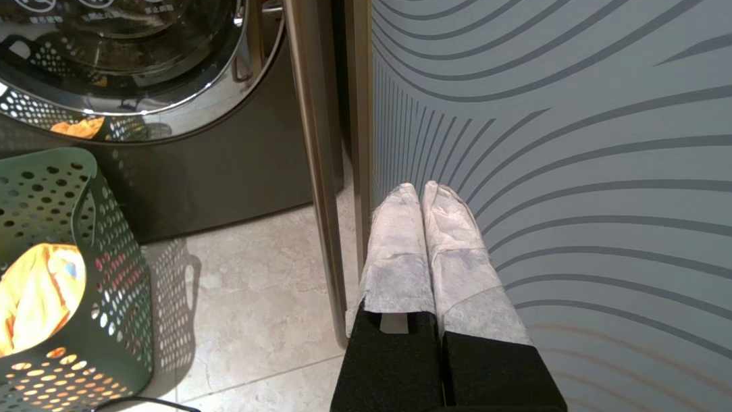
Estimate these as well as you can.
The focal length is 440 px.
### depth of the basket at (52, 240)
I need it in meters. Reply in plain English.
In camera coordinates, the basket at (52, 240) has a depth of 0.85 metres.

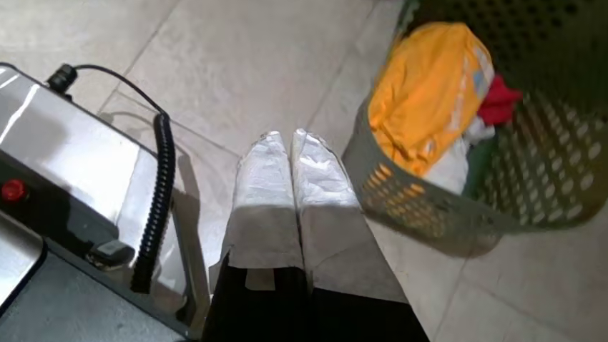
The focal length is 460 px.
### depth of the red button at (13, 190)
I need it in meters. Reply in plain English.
In camera coordinates, the red button at (13, 190) has a depth of 0.45 metres.

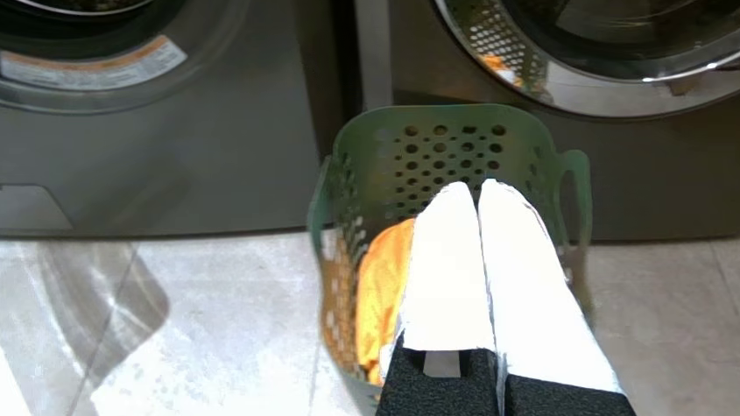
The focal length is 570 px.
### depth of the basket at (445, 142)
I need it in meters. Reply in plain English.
In camera coordinates, the basket at (445, 142) has a depth of 0.75 metres.

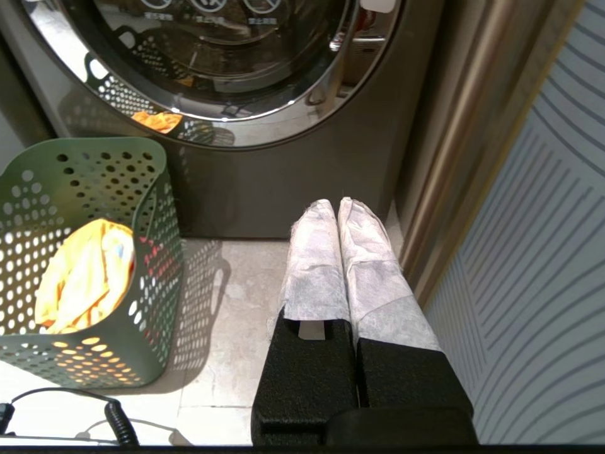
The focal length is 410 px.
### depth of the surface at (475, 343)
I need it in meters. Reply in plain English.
In camera coordinates, the surface at (475, 343) has a depth of 0.38 metres.

